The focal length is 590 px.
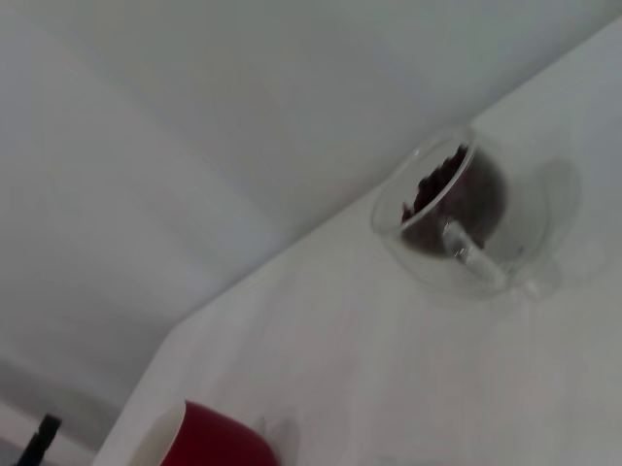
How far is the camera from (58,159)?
77.0cm

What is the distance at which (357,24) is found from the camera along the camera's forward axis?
21.42 inches

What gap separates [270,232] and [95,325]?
0.480m

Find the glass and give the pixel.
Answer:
[466,227]

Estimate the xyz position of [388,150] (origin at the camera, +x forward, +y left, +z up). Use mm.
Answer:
(649, -78, 92)

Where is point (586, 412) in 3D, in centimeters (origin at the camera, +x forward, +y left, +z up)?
(24.9, -11.2, -7.4)

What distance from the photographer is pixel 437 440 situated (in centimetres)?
31.1

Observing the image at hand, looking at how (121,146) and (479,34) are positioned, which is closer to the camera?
(479,34)

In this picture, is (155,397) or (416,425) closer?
(416,425)

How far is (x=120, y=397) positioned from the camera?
4.262 feet

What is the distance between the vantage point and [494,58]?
540mm

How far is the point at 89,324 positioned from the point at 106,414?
0.398m

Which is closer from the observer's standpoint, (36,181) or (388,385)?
(388,385)

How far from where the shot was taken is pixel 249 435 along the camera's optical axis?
0.424 metres

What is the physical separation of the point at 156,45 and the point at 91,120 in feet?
0.512

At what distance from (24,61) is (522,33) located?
1.728 feet

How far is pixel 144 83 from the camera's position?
650mm

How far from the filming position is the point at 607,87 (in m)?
0.404
